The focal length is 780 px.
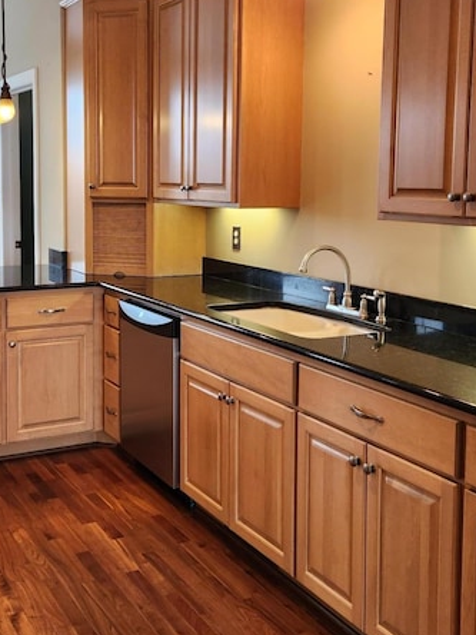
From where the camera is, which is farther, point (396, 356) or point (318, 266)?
point (318, 266)

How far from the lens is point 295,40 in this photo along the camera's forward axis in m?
3.41

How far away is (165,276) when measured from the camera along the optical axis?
429 centimetres

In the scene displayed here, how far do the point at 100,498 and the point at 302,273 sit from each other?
1.36m

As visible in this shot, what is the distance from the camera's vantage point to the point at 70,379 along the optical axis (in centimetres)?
403

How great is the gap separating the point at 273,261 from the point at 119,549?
1520 millimetres

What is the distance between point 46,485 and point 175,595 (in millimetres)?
1152

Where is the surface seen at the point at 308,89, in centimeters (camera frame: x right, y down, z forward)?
(31, -102, 344)

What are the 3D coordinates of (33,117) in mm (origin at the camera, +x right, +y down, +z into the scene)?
(-1309, -1278, 4835)

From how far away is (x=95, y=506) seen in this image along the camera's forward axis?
3.46 metres

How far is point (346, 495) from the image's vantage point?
95.0 inches

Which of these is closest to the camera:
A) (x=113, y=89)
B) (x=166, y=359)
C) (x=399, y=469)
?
(x=399, y=469)

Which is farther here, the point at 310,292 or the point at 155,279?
the point at 155,279

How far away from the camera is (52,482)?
3723mm

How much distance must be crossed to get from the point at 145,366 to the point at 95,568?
0.97 metres

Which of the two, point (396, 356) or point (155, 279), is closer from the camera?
point (396, 356)

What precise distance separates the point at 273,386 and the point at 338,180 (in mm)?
1082

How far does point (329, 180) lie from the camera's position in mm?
3393

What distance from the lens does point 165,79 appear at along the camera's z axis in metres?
3.85

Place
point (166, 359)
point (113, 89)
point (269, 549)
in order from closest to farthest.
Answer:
point (269, 549) < point (166, 359) < point (113, 89)

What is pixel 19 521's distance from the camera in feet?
10.8

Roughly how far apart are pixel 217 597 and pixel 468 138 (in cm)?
172

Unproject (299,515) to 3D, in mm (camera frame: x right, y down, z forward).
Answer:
(194, 637, 2635)
